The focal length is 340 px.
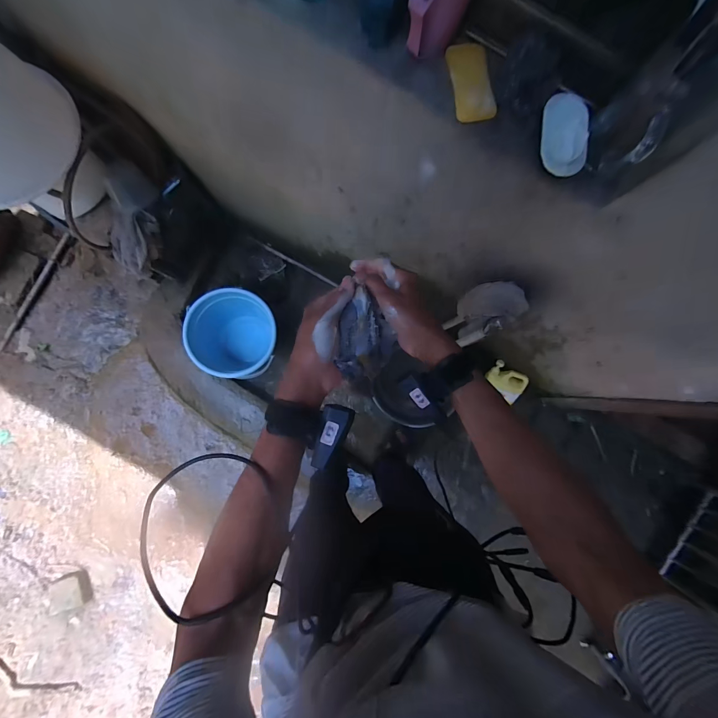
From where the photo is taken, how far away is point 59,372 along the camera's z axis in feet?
4.668

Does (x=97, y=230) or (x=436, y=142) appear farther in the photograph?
(x=97, y=230)

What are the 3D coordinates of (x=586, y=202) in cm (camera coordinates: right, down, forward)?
(32.2, -22.1, 47.5)

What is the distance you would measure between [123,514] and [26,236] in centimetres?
126.6

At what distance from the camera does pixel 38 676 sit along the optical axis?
1269mm

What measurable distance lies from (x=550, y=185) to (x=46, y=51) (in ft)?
4.311

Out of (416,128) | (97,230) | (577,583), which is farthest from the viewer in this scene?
(97,230)

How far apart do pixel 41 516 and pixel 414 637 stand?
1754 mm

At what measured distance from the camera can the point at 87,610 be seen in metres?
1.316

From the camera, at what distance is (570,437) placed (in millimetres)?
1388

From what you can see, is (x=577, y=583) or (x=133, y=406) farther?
(x=133, y=406)

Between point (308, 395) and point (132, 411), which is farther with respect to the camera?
point (132, 411)

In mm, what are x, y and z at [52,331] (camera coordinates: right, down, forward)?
(-1337, -120, 1466)

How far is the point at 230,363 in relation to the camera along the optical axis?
4.334ft

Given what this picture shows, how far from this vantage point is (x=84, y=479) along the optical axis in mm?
1397

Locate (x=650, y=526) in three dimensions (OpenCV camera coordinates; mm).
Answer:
(1143, 657, 1316)

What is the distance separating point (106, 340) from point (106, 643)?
3.875ft

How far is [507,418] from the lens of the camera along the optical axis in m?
0.351

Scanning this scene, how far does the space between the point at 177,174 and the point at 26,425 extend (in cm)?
122.0

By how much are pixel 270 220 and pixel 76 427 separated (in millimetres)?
1175

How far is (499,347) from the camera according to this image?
1254 millimetres

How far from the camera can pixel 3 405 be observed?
1398 millimetres

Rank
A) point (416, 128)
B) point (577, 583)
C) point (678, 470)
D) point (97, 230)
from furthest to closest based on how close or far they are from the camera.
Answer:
1. point (678, 470)
2. point (97, 230)
3. point (416, 128)
4. point (577, 583)
